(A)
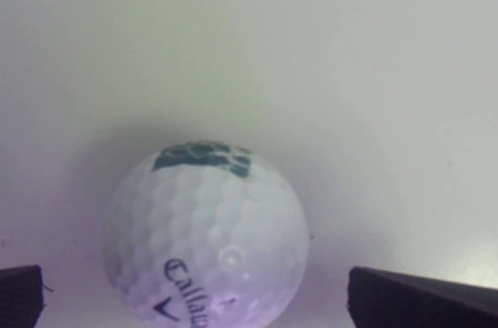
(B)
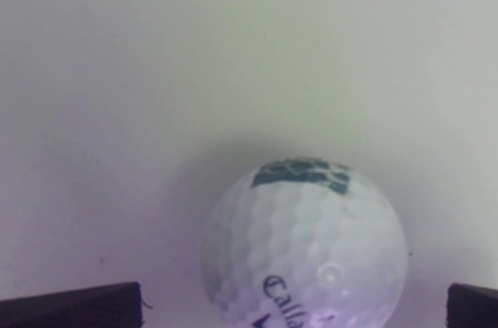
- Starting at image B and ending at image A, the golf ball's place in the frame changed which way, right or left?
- Left.
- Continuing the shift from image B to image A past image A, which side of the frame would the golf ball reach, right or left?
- Left.
